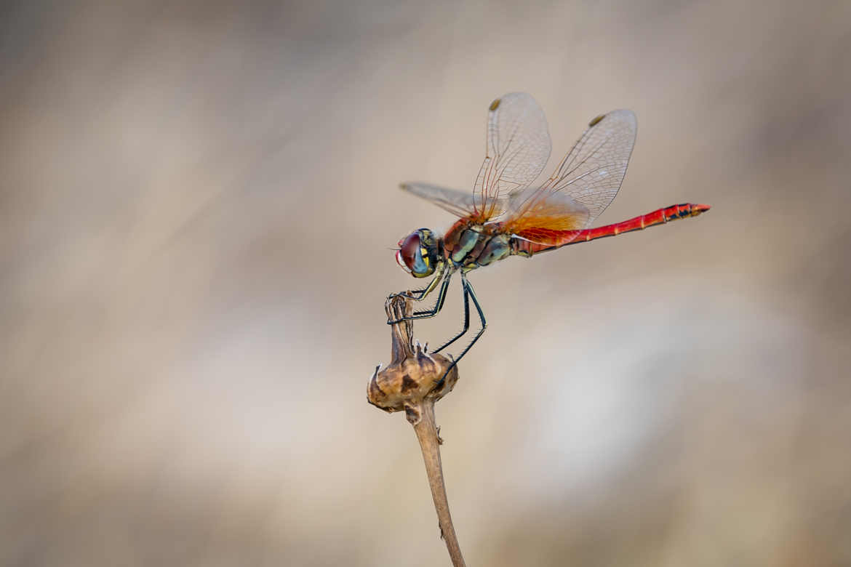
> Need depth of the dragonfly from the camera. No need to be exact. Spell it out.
One hundred ten millimetres
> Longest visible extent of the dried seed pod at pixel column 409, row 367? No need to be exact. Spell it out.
Twelve millimetres
